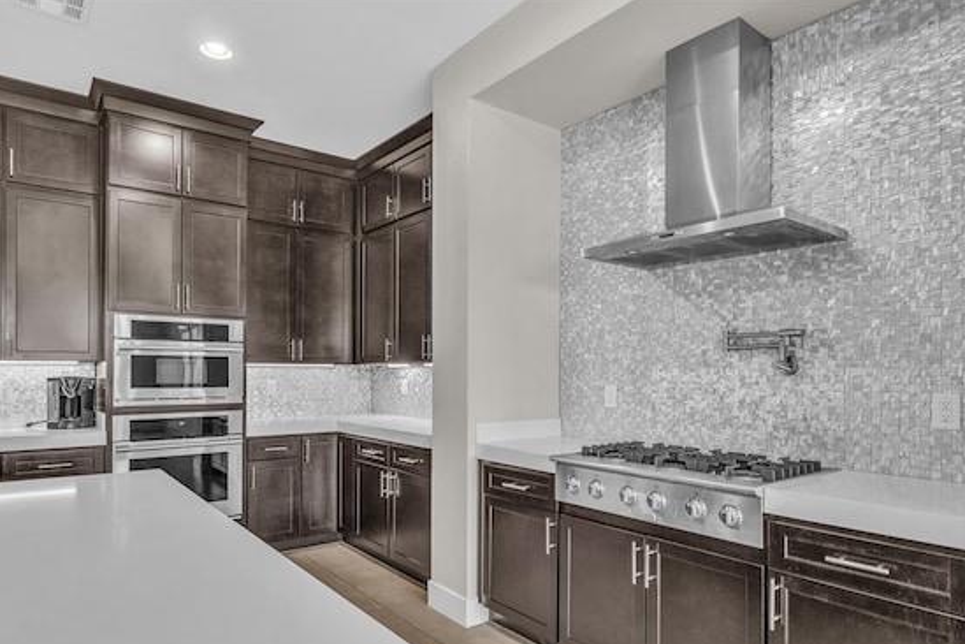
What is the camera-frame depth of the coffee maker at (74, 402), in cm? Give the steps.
Opposite edges: (71, 376), (71, 428)
True size across the line of sight ≈ 32.3 cm
Apparent size = 428 − 376 = 52 px
Focal length ≈ 620 px
Distance from the camera = focal length × true size / apparent size = 620 × 32.3 / 52 = 385.1 cm
